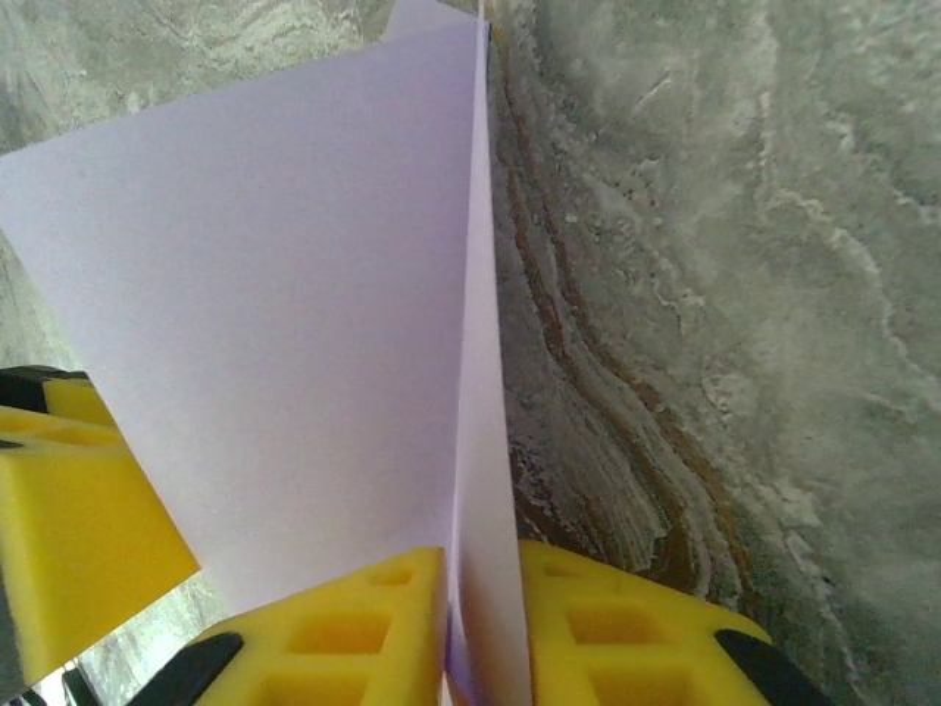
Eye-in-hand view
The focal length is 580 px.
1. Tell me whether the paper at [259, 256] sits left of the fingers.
yes
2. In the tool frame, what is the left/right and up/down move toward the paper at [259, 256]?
left by 43 mm, up by 41 mm
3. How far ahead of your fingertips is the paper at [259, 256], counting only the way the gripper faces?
41 mm
